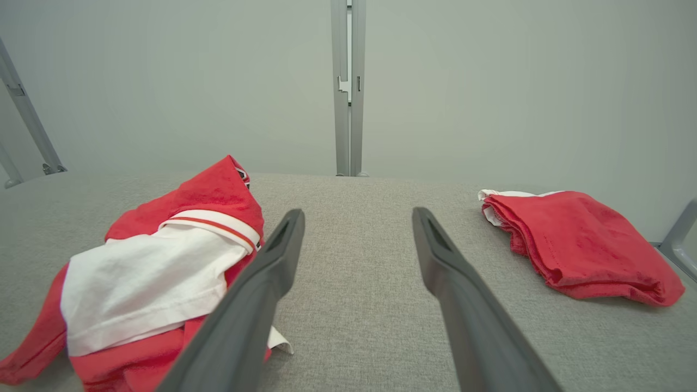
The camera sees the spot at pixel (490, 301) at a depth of 67 millimeters.
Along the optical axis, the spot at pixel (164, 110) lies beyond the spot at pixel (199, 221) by 541 millimeters.
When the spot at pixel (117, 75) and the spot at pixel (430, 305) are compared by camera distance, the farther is the spot at pixel (117, 75).
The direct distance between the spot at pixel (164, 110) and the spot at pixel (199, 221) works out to 729 millimeters.
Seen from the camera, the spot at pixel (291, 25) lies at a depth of 623 millimeters.
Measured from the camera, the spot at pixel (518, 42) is 585 millimeters away.
